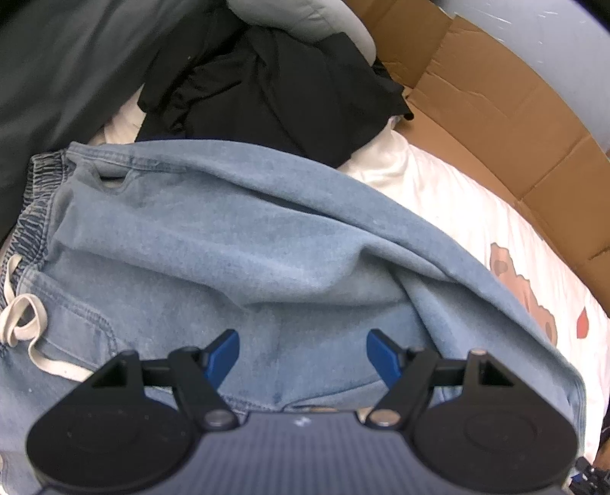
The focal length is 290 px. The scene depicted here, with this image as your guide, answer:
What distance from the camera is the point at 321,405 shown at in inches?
7.68

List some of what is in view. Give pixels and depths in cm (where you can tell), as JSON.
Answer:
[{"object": "denim trousers", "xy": [229, 248], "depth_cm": 19.1}, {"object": "cream drawstring", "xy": [23, 324]}, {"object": "white sheet", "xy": [458, 198], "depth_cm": 33.7}, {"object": "black garment", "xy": [275, 99], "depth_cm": 24.1}]

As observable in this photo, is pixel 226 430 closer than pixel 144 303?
Yes

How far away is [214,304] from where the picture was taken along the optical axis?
7.90 inches

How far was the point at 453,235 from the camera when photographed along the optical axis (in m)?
0.304

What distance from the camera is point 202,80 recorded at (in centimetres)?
23.5

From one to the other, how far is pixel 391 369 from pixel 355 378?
0.115 m

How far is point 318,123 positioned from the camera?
0.824ft

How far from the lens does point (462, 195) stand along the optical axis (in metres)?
0.343

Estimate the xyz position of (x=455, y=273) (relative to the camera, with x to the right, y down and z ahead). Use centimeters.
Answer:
(12.1, 1.2, 19.9)

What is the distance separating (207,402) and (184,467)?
2.4cm

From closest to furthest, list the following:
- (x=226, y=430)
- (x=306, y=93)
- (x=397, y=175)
(x=226, y=430) → (x=306, y=93) → (x=397, y=175)

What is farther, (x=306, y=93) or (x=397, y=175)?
(x=397, y=175)

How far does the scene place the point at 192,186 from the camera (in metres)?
0.227

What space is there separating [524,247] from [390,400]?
0.412 m

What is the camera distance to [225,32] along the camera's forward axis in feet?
0.762

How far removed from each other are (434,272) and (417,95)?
41.1 centimetres

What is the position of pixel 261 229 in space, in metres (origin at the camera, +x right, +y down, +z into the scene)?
(-0.032, -0.022, 0.206)
